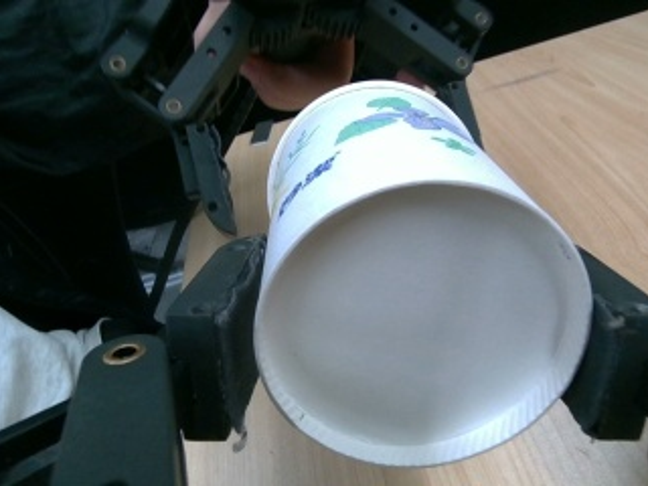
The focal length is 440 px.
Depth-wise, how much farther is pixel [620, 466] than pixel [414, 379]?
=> approximately 4.2 inches
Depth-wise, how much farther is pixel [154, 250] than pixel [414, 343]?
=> approximately 52.0 inches
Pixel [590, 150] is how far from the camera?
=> approximately 13.2 inches
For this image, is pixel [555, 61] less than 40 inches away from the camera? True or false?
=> true
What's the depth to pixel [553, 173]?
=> approximately 12.9 inches
